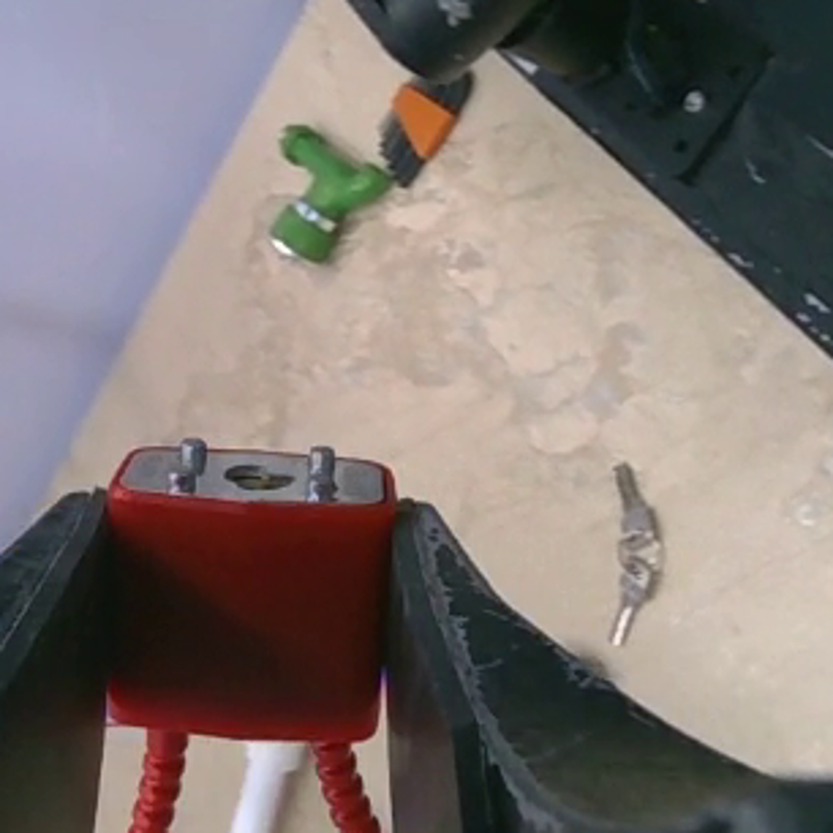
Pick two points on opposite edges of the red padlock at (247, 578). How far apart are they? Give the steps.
Physical span ≈ 3.3 cm
Edge pixels: (237, 739), (255, 453)
Apparent span = √((255 − 237)² + (739 − 453)²) = 287 px
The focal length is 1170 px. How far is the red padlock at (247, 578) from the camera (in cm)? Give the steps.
Distance = focal length × physical span / apparent span = 1170 × 3.3 / 287 = 13.5 cm
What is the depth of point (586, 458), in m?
0.566
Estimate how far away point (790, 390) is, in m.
0.488
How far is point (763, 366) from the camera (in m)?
0.500
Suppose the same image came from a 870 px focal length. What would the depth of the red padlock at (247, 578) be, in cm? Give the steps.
Distance = focal length × physical span / apparent span = 870 × 3.3 / 287 = 10.0 cm
